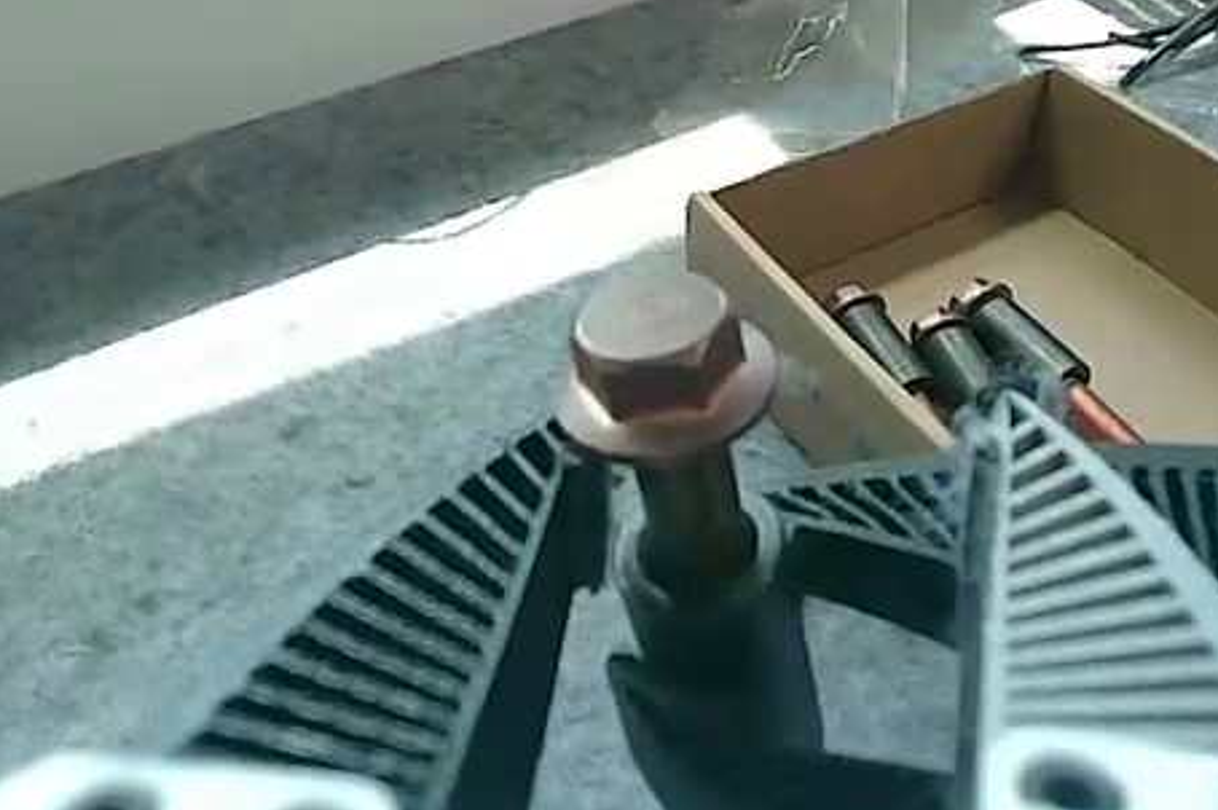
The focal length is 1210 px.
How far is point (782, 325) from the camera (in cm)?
33.3
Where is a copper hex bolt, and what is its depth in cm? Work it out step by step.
Position in the image: (672, 374)
Endpoints: (558, 420), (729, 439)
Size in pixels = sqrt((729 - 558)^2 + (439 - 420)^2) = 172 px
Real size: about 1.6 cm
Distance from the camera = focal length * real size / size in pixels = 1210 * 1.6 / 172 = 11.3 cm
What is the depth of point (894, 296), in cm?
40.0
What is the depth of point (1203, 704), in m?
0.088
